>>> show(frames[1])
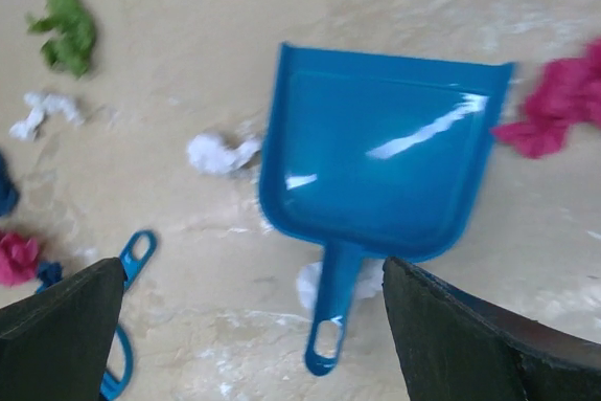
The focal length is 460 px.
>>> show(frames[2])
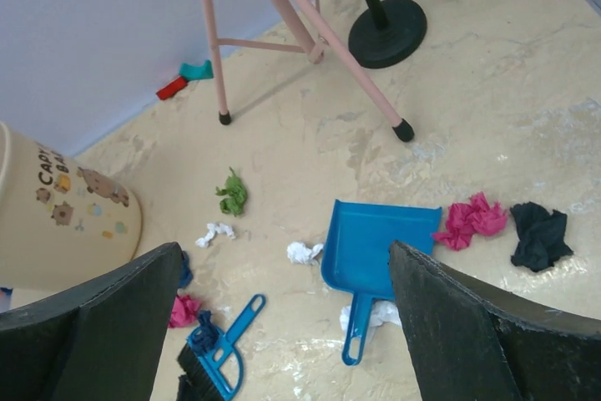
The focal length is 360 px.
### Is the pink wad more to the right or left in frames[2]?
right

